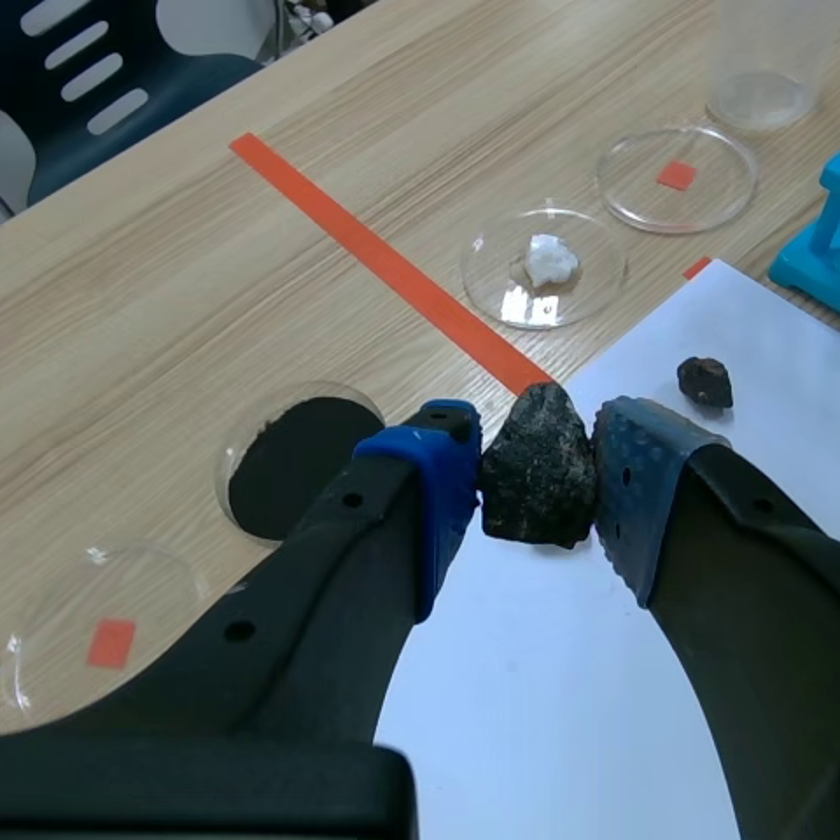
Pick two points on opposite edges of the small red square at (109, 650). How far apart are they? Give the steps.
Real size ≈ 2.1 cm
Opposite edges: (105, 667), (117, 620)
Apparent size = √((117 - 105)² + (667 - 620)²) = 49 px
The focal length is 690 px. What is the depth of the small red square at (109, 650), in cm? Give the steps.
Distance = focal length × real size / apparent size = 690 × 2.1 / 49 = 29.6 cm
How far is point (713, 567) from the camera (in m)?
0.105
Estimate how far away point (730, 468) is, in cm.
10.9
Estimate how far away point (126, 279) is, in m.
0.436
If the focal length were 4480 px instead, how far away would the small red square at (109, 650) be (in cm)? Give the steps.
Distance = focal length × real size / apparent size = 4480 × 2.1 / 49 = 192.0 cm
